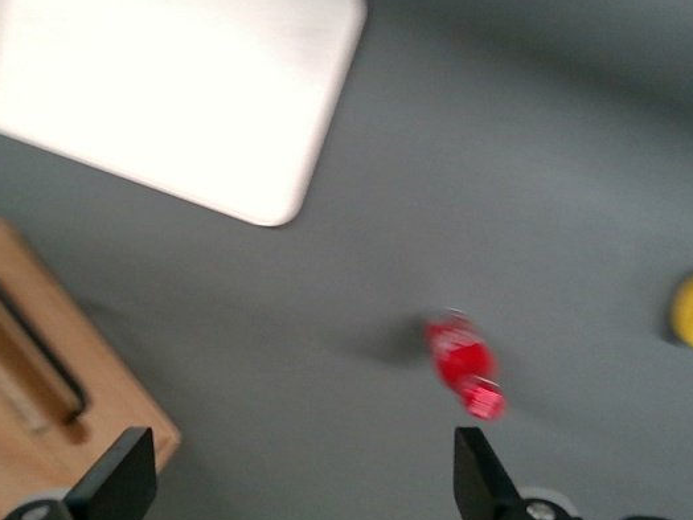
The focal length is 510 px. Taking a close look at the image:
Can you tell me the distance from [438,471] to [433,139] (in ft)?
1.27

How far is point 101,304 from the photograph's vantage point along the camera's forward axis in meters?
0.59

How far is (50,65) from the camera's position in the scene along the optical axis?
21.63 inches

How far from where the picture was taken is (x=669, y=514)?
60.4 centimetres

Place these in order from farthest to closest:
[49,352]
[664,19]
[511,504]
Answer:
1. [664,19]
2. [49,352]
3. [511,504]

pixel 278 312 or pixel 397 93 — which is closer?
pixel 397 93

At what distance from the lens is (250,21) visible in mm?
535

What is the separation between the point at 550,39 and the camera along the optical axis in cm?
52.4

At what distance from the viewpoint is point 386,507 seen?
24.38 inches

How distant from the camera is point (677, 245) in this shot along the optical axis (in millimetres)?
552

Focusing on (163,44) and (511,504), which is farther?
(163,44)

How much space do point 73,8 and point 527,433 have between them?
2.281 feet

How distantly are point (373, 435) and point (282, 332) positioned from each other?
16.5cm

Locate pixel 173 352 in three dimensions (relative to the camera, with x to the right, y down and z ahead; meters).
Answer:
(-0.206, 0.111, 0.599)

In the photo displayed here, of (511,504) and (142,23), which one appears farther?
(142,23)

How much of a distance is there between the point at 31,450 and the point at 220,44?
431 mm

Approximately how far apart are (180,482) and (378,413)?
0.873ft

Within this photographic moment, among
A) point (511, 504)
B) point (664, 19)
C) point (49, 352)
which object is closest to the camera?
point (511, 504)

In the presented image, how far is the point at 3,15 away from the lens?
1.778 ft

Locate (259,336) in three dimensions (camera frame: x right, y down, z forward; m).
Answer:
(-0.101, 0.090, 0.592)

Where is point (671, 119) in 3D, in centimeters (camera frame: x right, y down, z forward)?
(33.4, -14.4, 53.1)

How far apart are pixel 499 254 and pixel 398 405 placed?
208 mm

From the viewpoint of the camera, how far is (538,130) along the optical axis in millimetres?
539
